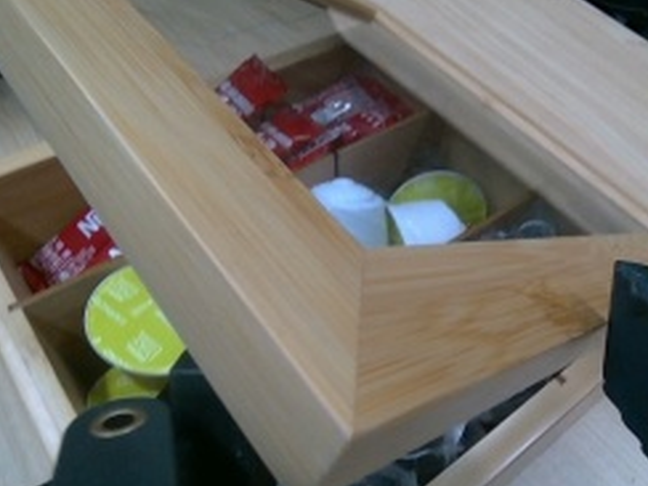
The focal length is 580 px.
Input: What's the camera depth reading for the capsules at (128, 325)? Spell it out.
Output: Twenty-one centimetres.
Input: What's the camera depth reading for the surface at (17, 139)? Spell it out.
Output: Thirty-eight centimetres.
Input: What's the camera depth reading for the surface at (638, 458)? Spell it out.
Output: Twenty-five centimetres.
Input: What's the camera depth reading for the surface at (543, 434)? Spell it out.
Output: Nineteen centimetres.
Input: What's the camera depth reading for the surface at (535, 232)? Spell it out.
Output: Twenty-three centimetres.
